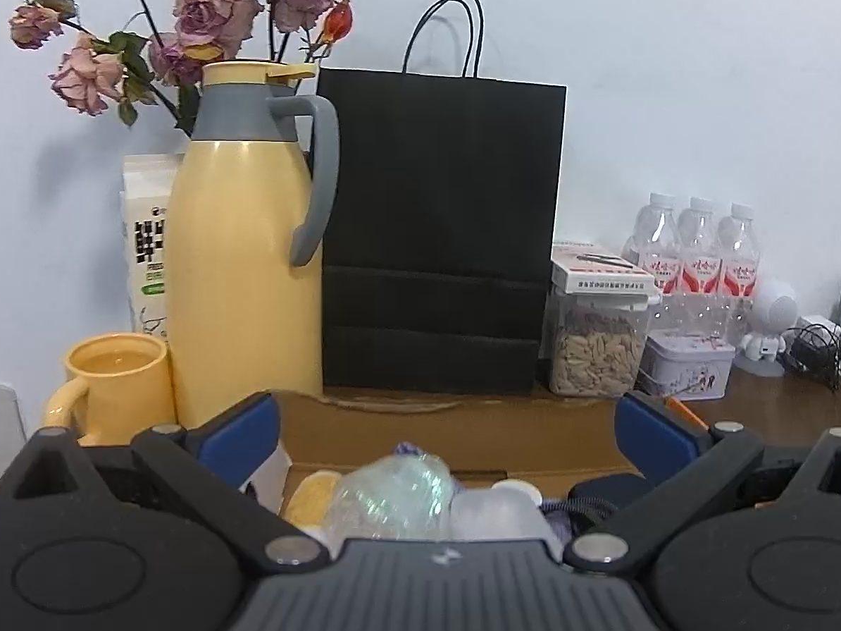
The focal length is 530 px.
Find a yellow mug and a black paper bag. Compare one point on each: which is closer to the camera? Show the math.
Yellow mug: at (117, 392), depth ≈ 34.9 cm
Black paper bag: at (437, 239), depth ≈ 53.5 cm
Compare the depths: 34.9 < 53.5
Closer: yellow mug
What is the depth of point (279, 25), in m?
0.421
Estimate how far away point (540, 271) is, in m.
0.538
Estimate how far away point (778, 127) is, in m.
0.639
